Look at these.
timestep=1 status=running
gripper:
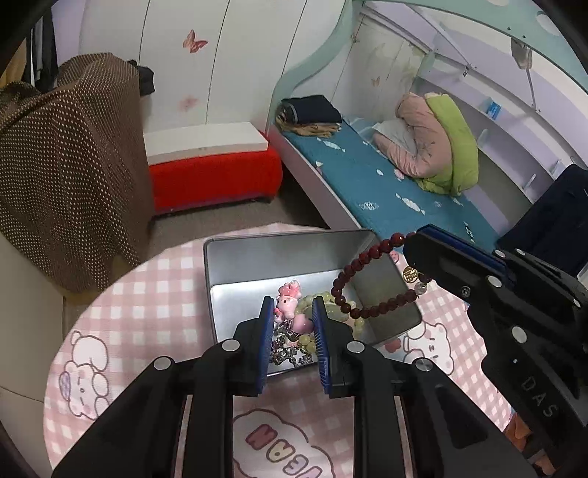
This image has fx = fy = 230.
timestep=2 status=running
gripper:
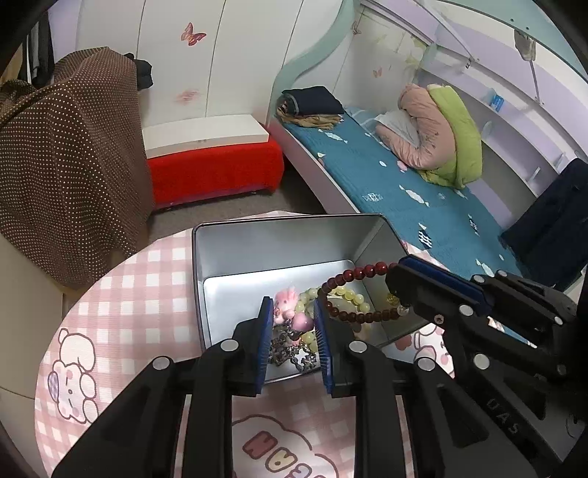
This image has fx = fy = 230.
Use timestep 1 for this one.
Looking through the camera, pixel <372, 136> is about 1.319 meters away.
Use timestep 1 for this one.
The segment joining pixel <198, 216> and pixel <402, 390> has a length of 1.260 meters.
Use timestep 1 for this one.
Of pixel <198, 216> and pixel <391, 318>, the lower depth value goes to pixel <391, 318>.
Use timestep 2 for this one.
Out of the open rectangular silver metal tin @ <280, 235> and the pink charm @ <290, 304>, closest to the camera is the pink charm.
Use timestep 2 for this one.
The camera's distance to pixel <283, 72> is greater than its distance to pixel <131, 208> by 0.443 meters.
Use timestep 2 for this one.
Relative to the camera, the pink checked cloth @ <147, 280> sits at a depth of 0.164 meters.
